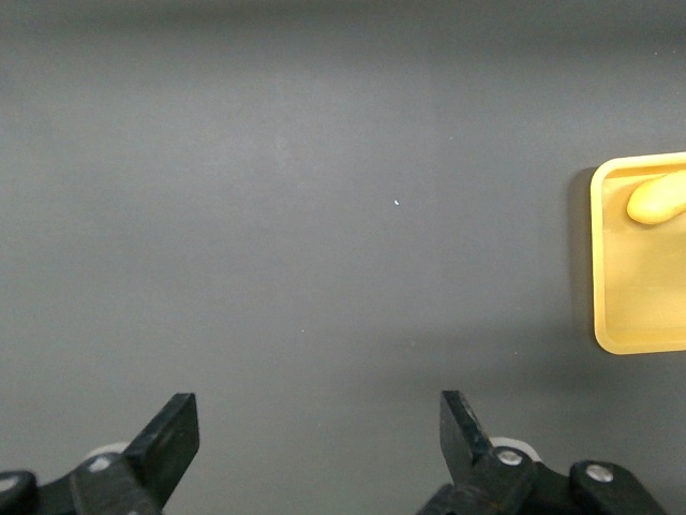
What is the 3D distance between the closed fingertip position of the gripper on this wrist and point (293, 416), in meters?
0.484

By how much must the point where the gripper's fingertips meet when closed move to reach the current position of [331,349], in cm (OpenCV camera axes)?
(-1.1, 6.4, 43.7)

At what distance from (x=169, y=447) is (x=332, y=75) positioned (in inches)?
21.22

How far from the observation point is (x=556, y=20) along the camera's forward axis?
547 mm

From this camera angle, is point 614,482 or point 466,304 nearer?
point 614,482

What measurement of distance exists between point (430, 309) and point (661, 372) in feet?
1.121

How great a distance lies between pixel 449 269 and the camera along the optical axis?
58.4cm

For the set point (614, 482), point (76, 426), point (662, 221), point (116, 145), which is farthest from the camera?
point (76, 426)

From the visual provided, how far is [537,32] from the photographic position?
0.550 meters

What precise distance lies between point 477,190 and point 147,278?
48.8 cm

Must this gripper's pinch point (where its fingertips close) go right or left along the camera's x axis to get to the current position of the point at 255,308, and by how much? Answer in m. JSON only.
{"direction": "left", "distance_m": 0.121}

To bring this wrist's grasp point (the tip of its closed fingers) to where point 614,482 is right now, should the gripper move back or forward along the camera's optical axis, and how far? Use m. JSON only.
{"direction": "back", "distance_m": 0.072}

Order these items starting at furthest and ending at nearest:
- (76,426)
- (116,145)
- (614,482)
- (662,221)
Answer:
(76,426)
(116,145)
(662,221)
(614,482)

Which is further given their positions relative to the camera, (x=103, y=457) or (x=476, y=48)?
(x=476, y=48)

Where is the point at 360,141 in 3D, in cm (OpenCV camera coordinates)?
(2.0, -16.7, 57.2)

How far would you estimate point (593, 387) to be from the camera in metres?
0.591

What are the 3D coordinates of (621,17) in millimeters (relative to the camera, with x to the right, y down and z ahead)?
(362, -322, 544)

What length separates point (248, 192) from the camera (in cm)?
58.5

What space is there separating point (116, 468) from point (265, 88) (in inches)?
21.78

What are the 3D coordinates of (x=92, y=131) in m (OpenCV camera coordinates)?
(-0.361, -0.186, 0.586)

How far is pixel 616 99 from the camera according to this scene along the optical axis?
553 millimetres

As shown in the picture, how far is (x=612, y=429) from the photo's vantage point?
596 mm

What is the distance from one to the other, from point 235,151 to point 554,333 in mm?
518

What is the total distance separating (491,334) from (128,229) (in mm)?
543

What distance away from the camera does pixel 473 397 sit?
0.600 meters

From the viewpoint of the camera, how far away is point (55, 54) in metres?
0.578

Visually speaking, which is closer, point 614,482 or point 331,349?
point 614,482
